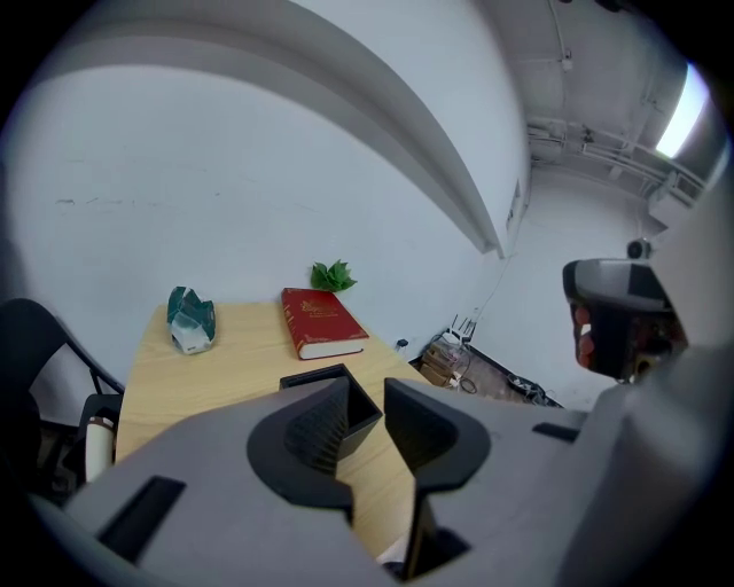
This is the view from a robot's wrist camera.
What is the distance between the camera and the spot at 242,241?
=> 41.0 centimetres
What distance separates the spot at 374,323 from the camera?
=> 97.4 centimetres
Say the depth of the spot at 525,343.
=> 190.2 centimetres
